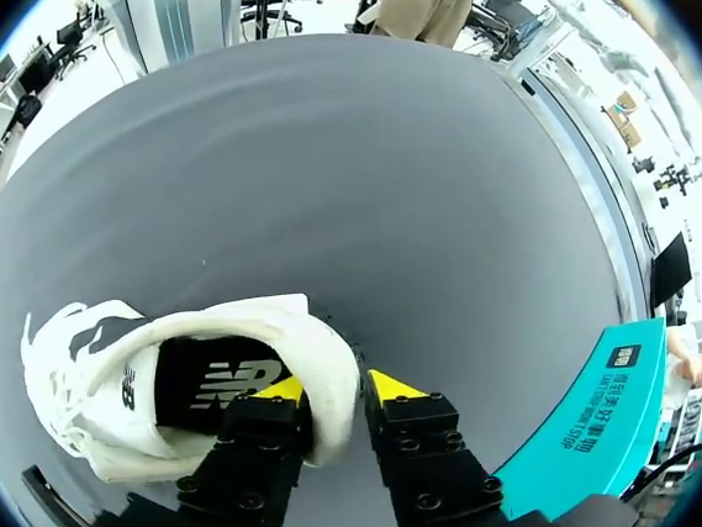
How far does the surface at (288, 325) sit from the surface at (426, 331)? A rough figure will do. 0.14 meters.
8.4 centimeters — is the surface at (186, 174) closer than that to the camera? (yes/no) No.
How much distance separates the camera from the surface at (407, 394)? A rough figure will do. 0.09 meters.
